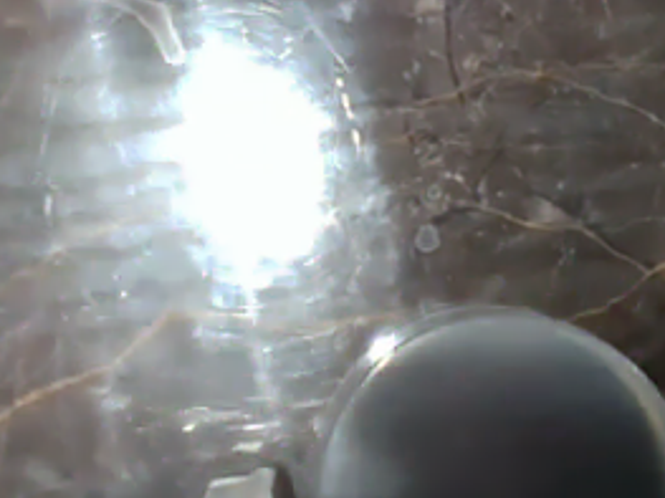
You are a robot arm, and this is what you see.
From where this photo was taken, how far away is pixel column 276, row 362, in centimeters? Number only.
21.0
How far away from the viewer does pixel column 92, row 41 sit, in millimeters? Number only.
211
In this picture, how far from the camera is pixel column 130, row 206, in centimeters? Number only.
21.0
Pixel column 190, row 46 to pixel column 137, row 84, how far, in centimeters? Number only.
1.2
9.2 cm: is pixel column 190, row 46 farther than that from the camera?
yes
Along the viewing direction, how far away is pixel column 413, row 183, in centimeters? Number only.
21.1
